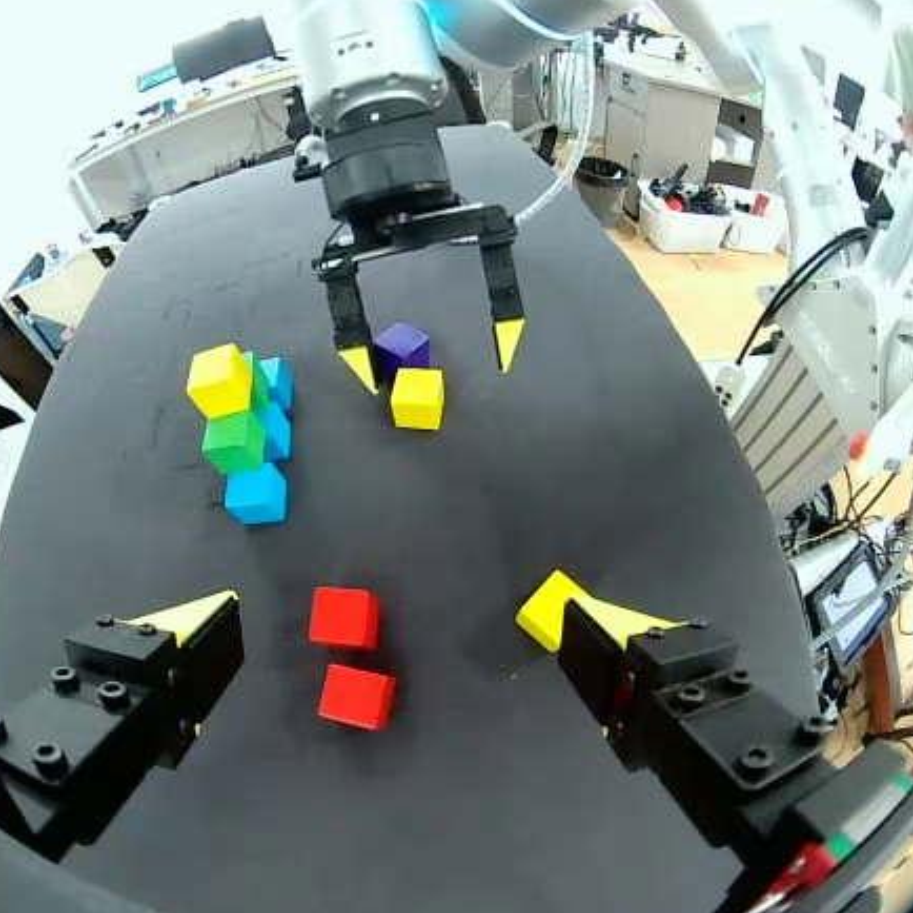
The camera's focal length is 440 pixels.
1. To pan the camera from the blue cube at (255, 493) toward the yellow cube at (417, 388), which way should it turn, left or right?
Right
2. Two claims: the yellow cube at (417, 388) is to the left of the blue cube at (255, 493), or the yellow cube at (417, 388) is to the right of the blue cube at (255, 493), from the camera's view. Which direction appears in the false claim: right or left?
Left
